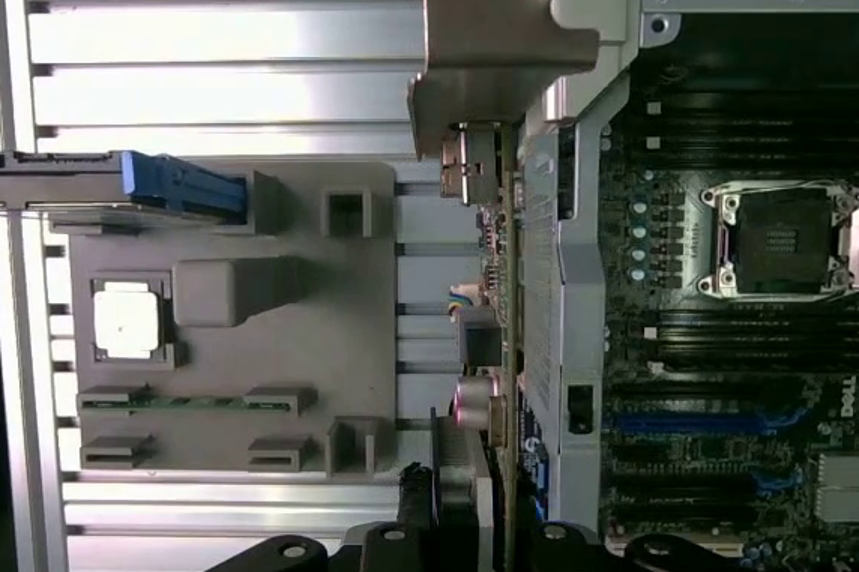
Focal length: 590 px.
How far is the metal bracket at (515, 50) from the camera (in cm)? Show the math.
Real span ≈ 2.7 cm
Opposite edges: (425, 50), (598, 50)
Apparent span = 598 - 425 = 173 px
Distance = focal length * real span / apparent span = 590 * 2.7 / 173 = 9.2 cm
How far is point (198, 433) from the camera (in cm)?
40.1
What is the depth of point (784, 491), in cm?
38.3
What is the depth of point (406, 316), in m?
0.399
